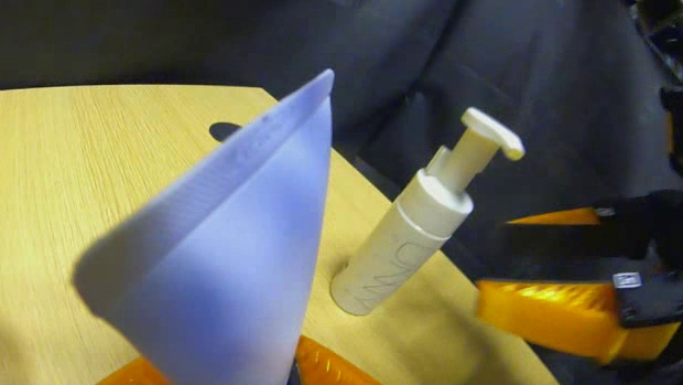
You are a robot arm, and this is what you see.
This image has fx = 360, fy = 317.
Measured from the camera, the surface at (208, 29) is 39.5 cm away.
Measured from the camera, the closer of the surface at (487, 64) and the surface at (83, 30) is the surface at (83, 30).
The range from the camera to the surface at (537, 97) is 63.3 cm.
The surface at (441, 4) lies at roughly 66.3 cm from the camera.
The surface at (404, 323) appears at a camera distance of 29.1 cm.
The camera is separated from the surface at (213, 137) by 37.6 cm.
